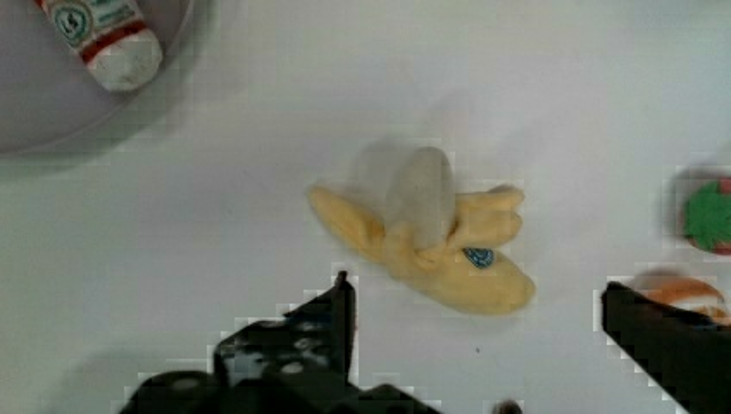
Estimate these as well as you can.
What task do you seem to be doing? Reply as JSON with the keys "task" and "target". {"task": "picking up an object from a white surface", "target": "toy banana"}
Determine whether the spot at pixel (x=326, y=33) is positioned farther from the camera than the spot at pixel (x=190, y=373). Yes
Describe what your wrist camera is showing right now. A soft toy that looks like a partly peeled banana lies on a white surface, between the two dark fingers of the gripper. Part of a pale round plate or dish holding a white, red and green item is at the top left. A green and red object and an orange and white one are partly visible at the right edge.
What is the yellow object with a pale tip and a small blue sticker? It is a soft toy that looks like a peeled banana.
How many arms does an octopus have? An octopus has eight arms.
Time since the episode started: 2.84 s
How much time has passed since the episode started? 2.84 seconds
